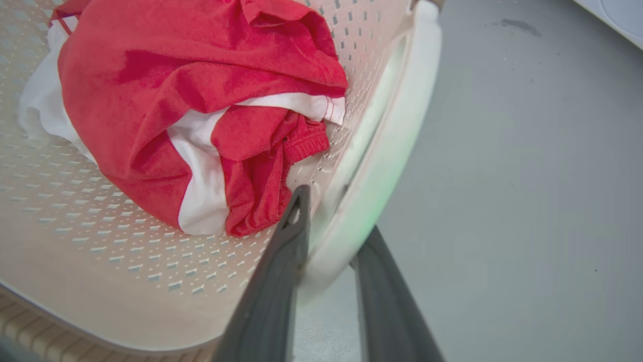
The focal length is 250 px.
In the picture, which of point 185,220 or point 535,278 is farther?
point 535,278

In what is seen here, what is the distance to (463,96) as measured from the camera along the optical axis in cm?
26.0

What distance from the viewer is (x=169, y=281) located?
0.148 m

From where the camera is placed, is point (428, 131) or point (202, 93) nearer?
point (202, 93)

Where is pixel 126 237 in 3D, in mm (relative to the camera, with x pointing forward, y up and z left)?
(162, -37, 129)

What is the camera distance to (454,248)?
25.9cm

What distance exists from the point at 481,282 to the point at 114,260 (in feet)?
1.031

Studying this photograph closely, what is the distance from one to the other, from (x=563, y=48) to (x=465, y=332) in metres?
0.319

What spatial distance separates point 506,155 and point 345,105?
182 mm

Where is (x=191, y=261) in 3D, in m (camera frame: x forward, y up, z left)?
(0.166, -0.053, 0.087)

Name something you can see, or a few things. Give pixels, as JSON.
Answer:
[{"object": "handle", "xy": [405, 114]}]

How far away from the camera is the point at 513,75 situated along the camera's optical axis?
0.844ft

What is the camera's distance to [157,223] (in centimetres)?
18.3

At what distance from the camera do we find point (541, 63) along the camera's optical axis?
0.256m

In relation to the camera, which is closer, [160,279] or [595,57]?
[160,279]

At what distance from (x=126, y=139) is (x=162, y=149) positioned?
0.073ft

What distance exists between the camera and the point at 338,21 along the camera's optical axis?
19.1 centimetres

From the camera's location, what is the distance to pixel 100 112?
0.535ft
